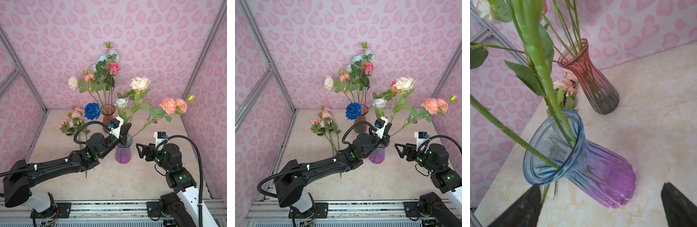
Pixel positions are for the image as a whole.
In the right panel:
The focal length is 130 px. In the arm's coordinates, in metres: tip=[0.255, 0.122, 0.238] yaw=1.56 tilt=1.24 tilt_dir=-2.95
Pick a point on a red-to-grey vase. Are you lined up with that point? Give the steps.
Red-to-grey vase: at (592, 79)
Where the gripper would land, going straight down: (661, 218)
Gap right in the image ≈ -0.076 m
Gap up in the image ≈ 0.304 m
Image right, in the arm's axes = (cos(yaw), sin(yaw)) = (cos(1.56), sin(1.56)) = (0.011, 1.000)
Image up, in the arm's axes = (-sin(yaw), cos(yaw)) = (-1.000, 0.011)
Move = gap right × image right + gap up × image up = -0.076 × (0.011, 1.000) + 0.304 × (-1.000, 0.011) = (-0.305, -0.073) m
Goal = tip + move = (0.255, 0.122) + (-0.305, -0.073) = (-0.050, 0.049) m
Distance to move = √((-0.305)² + (-0.073)²) = 0.314 m
Lined up (within 0.02 m)? 0.314 ≥ 0.02, so no
